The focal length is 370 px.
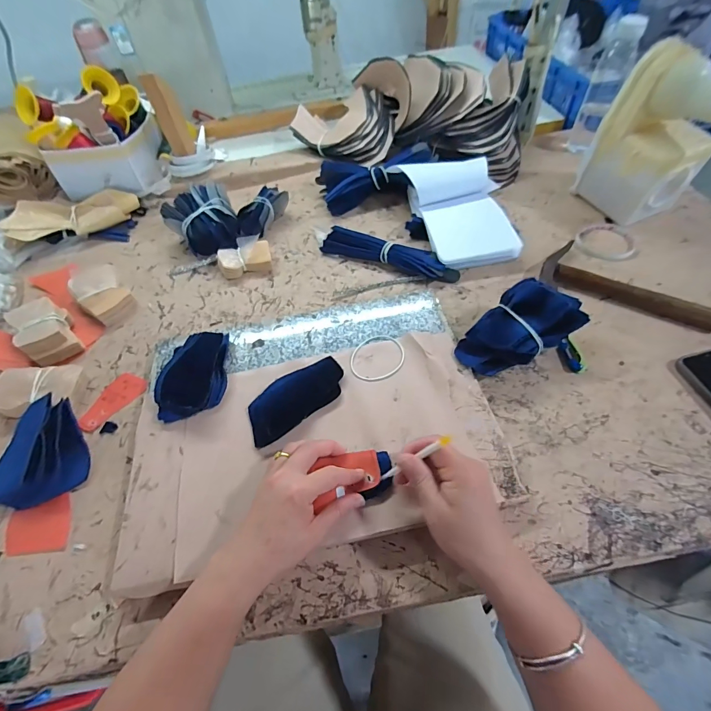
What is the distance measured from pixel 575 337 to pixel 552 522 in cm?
24.5

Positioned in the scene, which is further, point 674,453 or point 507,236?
point 507,236

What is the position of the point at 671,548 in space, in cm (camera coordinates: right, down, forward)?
(29.3, 17.9, 34.1)

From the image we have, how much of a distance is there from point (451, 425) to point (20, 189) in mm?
931

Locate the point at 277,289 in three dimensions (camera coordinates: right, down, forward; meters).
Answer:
(-0.123, -0.105, 0.581)

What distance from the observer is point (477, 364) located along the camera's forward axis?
0.440 m

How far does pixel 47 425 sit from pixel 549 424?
0.568m

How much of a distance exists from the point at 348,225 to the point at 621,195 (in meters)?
0.434

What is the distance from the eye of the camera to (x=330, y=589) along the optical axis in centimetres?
34.1

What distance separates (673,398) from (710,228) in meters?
0.349

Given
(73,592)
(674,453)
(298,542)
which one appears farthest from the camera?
(674,453)

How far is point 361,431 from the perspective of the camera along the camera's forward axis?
40.7 centimetres

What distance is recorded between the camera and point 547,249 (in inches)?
22.99

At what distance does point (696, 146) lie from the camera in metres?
0.513

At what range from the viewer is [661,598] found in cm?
49.7

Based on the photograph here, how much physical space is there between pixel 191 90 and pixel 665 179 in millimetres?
923

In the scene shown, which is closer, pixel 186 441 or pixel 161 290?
pixel 186 441

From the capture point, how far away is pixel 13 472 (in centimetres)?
39.9

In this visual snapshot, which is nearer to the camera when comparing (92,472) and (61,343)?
(92,472)

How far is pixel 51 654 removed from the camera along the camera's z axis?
327mm

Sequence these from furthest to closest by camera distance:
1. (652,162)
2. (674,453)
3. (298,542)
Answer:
(652,162)
(674,453)
(298,542)

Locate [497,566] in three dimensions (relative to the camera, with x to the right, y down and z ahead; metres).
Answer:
(0.109, 0.162, 0.283)

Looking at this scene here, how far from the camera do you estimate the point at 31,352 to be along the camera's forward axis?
501mm
